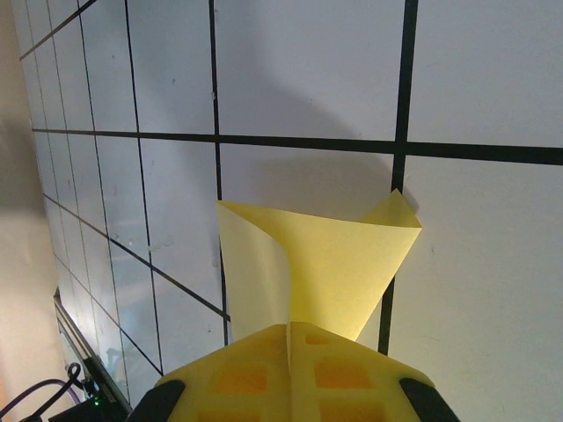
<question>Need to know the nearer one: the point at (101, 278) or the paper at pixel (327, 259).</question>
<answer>paper at pixel (327, 259)</answer>
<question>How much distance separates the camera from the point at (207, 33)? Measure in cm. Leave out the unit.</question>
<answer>16.7</answer>
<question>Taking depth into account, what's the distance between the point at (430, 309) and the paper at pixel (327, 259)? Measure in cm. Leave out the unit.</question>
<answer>3.6</answer>
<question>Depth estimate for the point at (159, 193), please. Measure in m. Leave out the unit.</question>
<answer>0.236</answer>
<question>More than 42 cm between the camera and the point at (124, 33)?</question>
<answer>no</answer>
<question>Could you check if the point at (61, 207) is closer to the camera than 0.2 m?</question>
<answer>no</answer>
